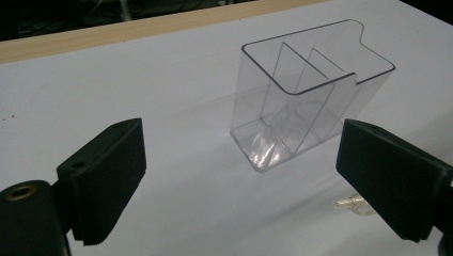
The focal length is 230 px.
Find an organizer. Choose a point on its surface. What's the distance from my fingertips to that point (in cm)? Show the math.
Where the fingertips would meet: pixel (247, 132), depth ≈ 11.2 cm
Organizer: pixel (313, 75), depth ≈ 21.1 cm
Ahead = object depth − fingertip depth = 21.1 − 11.2 = 9.9 cm
Right of the fingertips ≈ 6.9 cm
Down from the fingertips ≈ -5.0 cm
Straight-line distance = √(ahead² + right² + down²) = √(9.9² + 6.9² + (-5.0)²) = 13.1 cm
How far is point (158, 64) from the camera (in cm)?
31.5
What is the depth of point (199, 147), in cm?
23.7
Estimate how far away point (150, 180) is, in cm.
21.1
